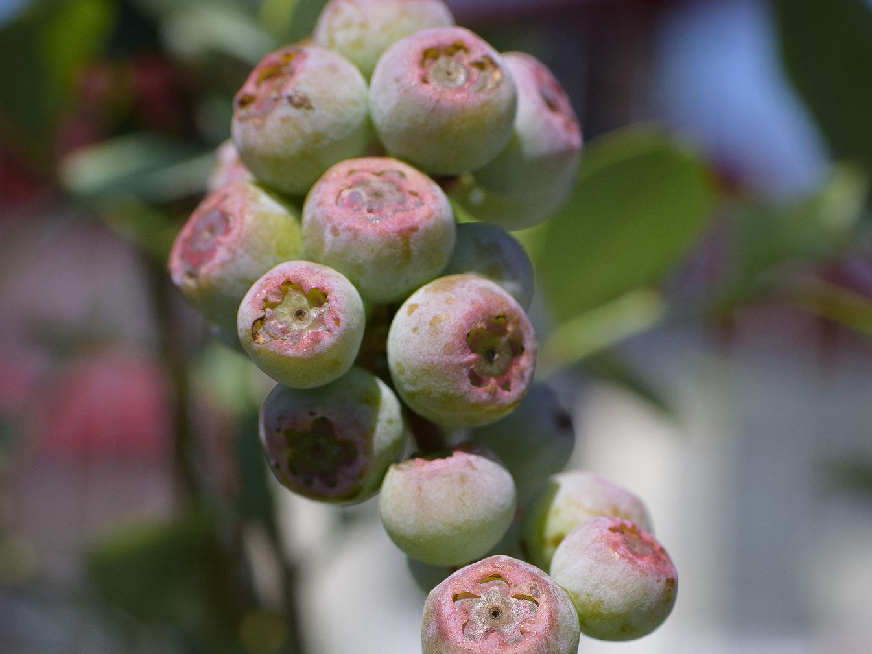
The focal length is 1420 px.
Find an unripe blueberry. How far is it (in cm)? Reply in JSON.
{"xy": [530, 153], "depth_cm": 11.9}
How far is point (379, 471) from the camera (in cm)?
10.8
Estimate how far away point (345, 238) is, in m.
0.106
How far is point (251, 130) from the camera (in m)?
0.113
